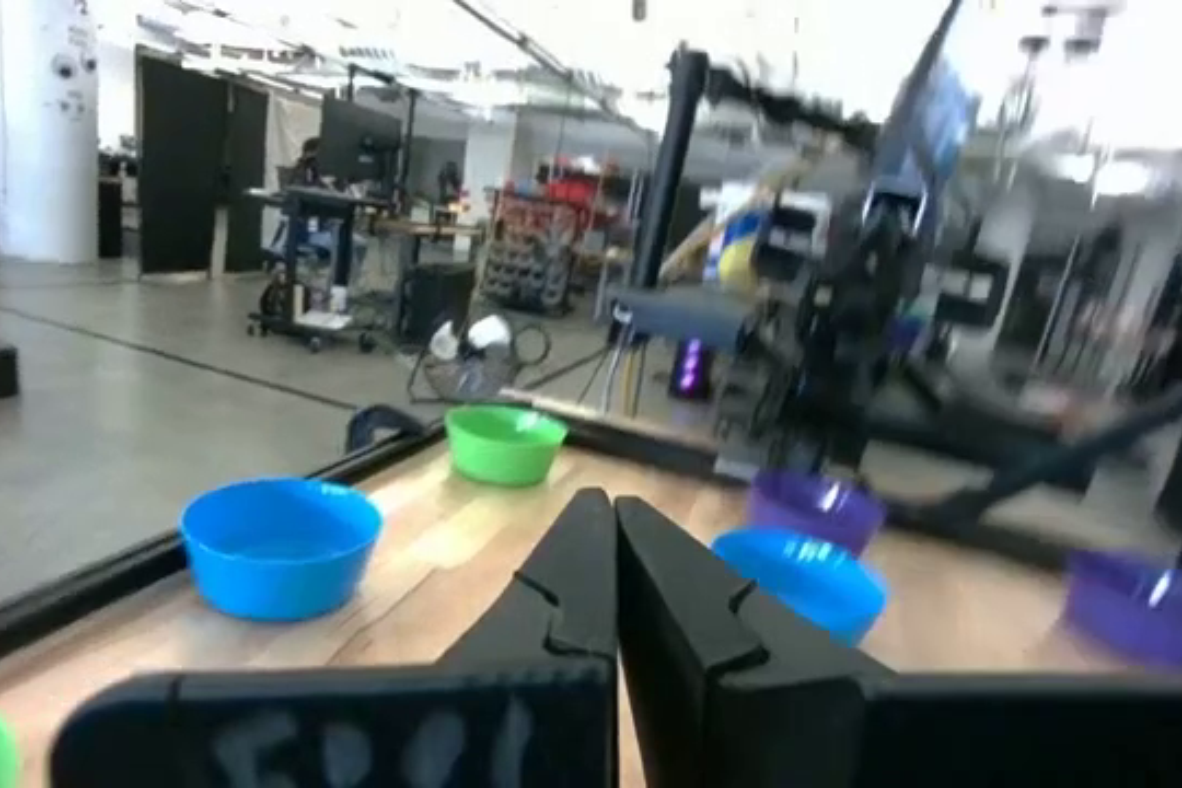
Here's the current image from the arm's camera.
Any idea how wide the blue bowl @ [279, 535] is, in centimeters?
8.9

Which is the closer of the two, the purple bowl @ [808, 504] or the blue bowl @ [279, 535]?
blue bowl

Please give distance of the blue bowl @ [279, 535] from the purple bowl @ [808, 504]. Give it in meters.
0.359

